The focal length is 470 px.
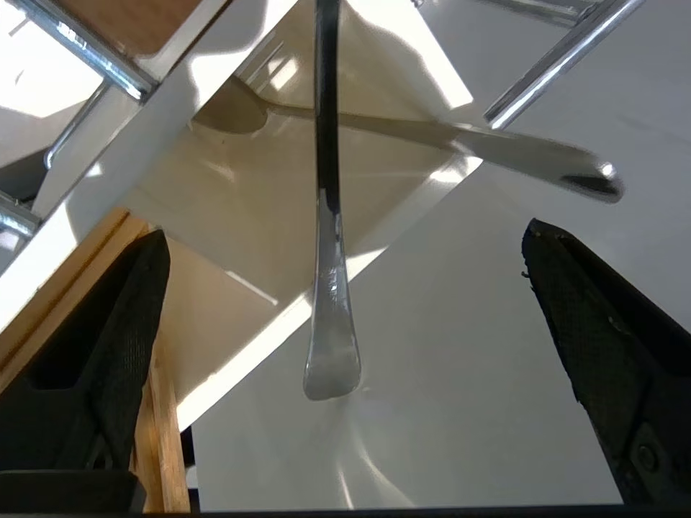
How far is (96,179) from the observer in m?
0.105

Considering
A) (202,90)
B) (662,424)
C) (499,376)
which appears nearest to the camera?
(662,424)

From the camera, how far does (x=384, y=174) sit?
0.478ft

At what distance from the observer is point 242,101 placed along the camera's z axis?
0.664 ft

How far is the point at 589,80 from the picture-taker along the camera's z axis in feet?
0.574

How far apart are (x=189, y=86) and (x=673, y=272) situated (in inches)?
5.29

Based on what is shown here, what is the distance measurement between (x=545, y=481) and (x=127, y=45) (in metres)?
0.149

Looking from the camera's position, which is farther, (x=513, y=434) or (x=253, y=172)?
(x=253, y=172)

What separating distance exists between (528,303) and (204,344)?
0.354 feet

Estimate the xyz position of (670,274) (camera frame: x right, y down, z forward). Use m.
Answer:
(0.089, 0.004, 0.134)

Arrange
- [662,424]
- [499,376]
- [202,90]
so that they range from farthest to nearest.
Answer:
1. [499,376]
2. [202,90]
3. [662,424]

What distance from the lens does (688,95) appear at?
153 millimetres

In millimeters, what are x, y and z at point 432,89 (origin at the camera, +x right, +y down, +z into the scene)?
(21, -42, 118)

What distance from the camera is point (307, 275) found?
0.149 meters

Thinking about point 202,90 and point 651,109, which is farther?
point 651,109

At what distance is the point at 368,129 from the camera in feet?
0.485

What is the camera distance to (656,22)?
0.557 feet

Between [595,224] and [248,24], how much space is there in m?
0.118

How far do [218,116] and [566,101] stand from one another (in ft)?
0.473

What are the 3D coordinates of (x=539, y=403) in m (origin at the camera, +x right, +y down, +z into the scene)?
(0.055, 0.042, 0.138)

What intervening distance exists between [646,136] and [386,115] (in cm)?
8.4

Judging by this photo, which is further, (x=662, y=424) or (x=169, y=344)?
(x=169, y=344)

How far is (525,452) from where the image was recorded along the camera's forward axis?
0.136m
